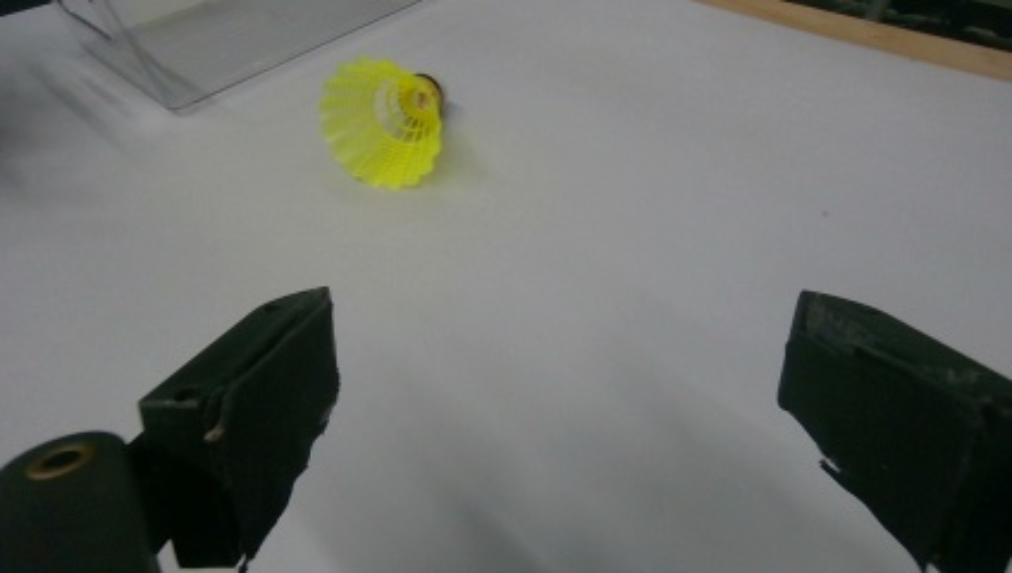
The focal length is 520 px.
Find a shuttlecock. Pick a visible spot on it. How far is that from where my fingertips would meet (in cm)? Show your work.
Where the fingertips would meet: pixel (546, 316), depth ≈ 11.2 cm
Shuttlecock: pixel (380, 101), depth ≈ 27.4 cm
Forward = object depth − fingertip depth = 27.4 − 11.2 = 16.2 cm
Right of the fingertips ≈ -7.5 cm
Down from the fingertips ≈ -10.4 cm
Straight-line distance = √(forward² + right² + down²) = √(16.2² + (-7.5)² + (-10.4)²) = 20.7 cm
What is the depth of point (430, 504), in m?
0.170
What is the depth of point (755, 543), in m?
0.157
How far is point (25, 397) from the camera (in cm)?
20.3
